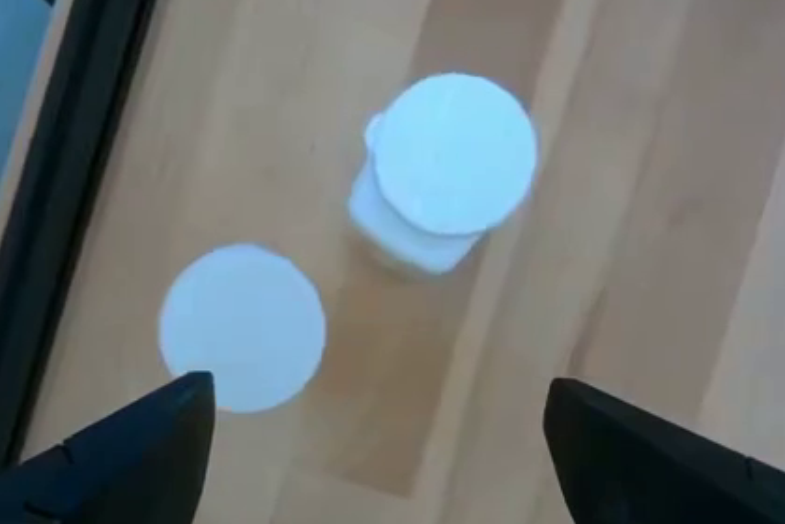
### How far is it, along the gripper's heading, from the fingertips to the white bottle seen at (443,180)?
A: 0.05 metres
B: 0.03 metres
A: 0.05 metres

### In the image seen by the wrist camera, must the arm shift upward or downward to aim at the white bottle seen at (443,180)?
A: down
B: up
B: up

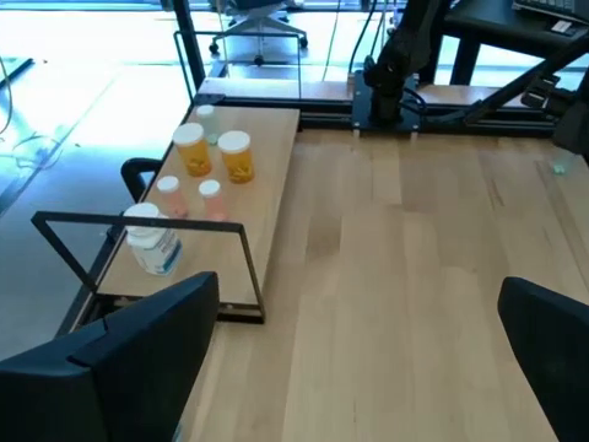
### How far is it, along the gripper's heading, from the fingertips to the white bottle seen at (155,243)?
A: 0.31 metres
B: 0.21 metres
A: 0.31 metres

